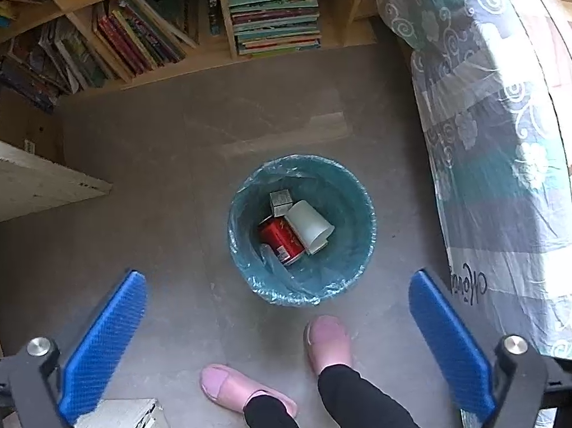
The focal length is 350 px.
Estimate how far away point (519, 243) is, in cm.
45.1
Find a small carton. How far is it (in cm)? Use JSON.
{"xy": [279, 202], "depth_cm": 74.0}
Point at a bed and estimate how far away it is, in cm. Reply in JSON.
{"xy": [529, 149], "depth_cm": 41.7}
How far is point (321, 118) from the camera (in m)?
0.875
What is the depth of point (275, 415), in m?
0.609
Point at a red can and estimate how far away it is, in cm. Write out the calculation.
Position in the image: (280, 239)
Edges: (264, 221), (298, 257)
Apparent size = √((298 - 264)² + (257 - 221)²) = 50 px
Physical size ≈ 10.9 cm
Depth = focal length × physical size / apparent size = 350 × 10.9 / 50 = 76.3 cm
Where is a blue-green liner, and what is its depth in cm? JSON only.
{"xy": [348, 278], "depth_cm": 55.0}
